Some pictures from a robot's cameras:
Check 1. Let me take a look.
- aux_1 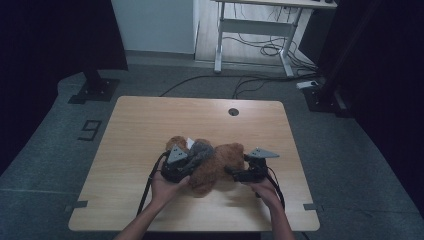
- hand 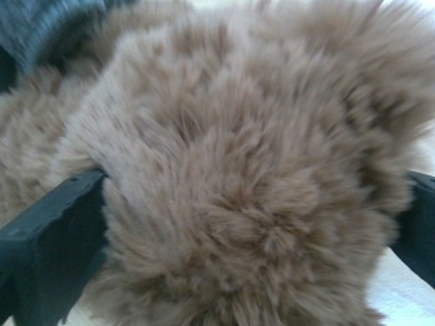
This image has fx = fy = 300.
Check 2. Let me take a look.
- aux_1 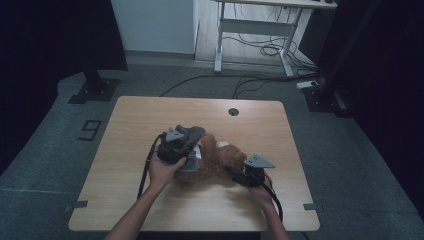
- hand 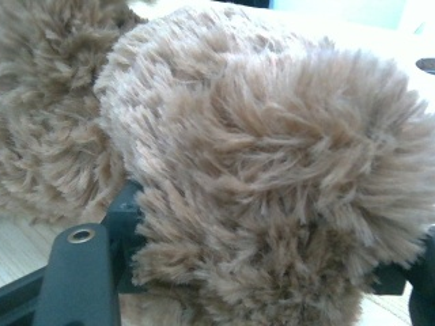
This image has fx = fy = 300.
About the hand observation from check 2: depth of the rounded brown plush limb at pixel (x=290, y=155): 68 millimeters
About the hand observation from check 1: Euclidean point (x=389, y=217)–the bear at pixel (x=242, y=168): 43 millimeters
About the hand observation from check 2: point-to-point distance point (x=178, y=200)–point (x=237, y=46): 43 millimeters
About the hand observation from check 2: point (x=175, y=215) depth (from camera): 72 millimeters
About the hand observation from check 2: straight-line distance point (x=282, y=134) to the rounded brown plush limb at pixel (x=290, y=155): 5 millimeters
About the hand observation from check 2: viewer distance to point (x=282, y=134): 68 millimeters
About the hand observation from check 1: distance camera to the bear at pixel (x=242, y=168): 79 millimeters
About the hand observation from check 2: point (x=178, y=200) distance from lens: 72 millimeters
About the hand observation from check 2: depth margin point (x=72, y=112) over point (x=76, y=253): 51 millimeters
